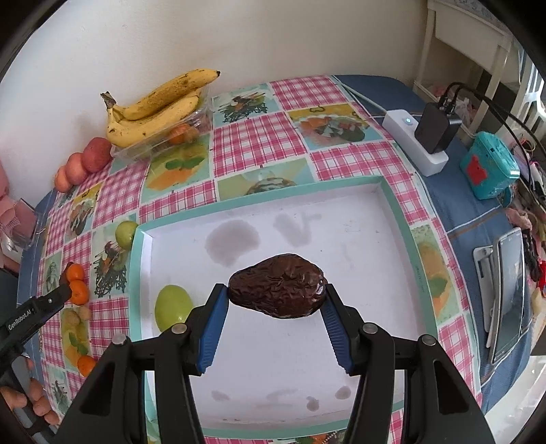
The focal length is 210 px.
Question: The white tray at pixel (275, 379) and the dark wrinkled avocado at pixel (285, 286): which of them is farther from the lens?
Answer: The white tray

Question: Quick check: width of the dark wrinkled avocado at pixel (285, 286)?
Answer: 32 millimeters

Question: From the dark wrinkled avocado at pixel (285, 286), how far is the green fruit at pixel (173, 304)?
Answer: 122 millimeters

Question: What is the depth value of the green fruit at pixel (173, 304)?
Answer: 164 millimeters

